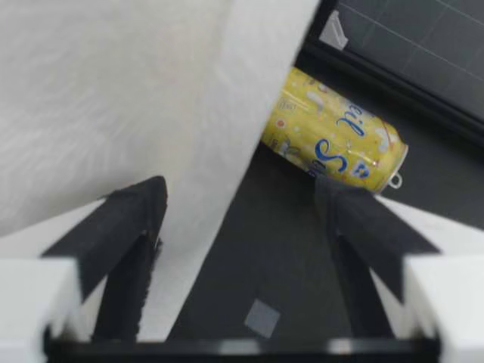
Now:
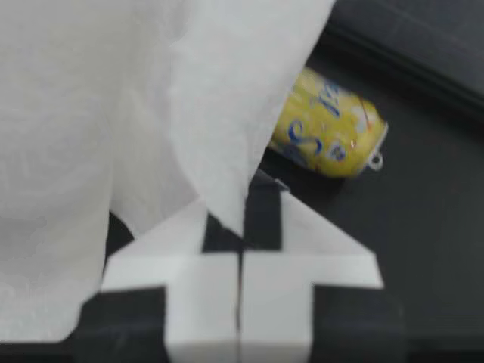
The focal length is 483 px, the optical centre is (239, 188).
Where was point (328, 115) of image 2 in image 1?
[353, 134]
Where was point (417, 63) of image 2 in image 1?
[431, 93]
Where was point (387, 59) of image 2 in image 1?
[403, 89]
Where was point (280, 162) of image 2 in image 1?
[304, 179]
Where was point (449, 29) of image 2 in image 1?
[462, 62]
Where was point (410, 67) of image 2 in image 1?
[424, 97]
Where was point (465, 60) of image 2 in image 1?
[477, 92]
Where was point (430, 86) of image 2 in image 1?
[443, 116]
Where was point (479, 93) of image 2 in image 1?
out of view
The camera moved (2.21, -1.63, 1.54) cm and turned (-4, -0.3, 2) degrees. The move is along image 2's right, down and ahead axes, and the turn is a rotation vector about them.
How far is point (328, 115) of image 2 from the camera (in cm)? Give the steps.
Same point in image 1: (353, 134)
Lens distortion: small
Without the rotation = (353, 134) rotated by (4, 0.3, -2) degrees = (354, 95)
Shift in x = 354 - 328 = 26 px
Pixels from centre = 354 - 239 = 115 px
Depth = (focal length · move right - pixels from centre · move ahead) / shift = (483 · 2.21 - 115 · 1.54) / 26 = (1067.43 - 177.1) / 26 = 890.33 / 26 = 34.2 cm
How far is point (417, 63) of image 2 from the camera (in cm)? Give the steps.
Same point in image 1: (431, 93)
Lens distortion: small
Without the rotation = (431, 93) rotated by (4, 0.3, -2) degrees = (433, 50)
Shift in x = 433 - 417 = 16 px
Pixels from centre = 433 - 239 = 194 px
Depth = (focal length · move right - pixels from centre · move ahead) / shift = (483 · 2.21 - 194 · 1.54) / 16 = (1067.43 - 298.76) / 16 = 768.67 / 16 = 48.0 cm
